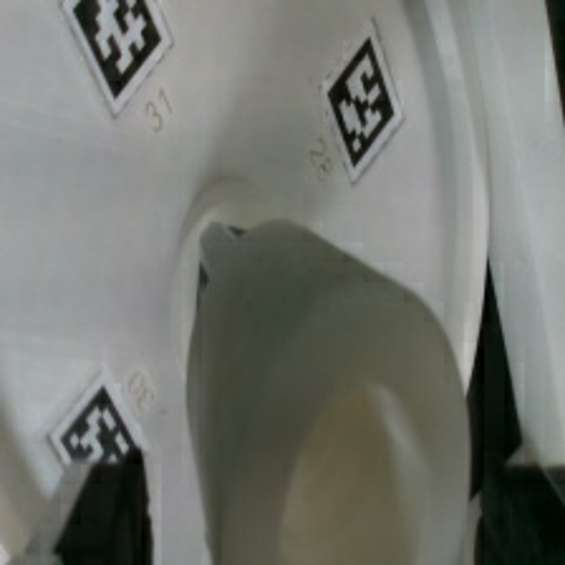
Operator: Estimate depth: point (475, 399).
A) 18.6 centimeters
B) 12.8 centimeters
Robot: A
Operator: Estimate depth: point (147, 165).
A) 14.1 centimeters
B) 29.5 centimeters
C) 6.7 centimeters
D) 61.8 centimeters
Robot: A
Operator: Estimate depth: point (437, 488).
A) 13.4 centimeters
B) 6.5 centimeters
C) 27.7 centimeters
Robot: B
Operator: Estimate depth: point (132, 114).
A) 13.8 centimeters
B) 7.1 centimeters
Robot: A
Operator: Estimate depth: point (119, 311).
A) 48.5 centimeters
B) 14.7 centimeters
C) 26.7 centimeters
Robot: B
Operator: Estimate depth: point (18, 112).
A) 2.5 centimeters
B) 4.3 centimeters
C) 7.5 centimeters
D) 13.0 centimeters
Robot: D
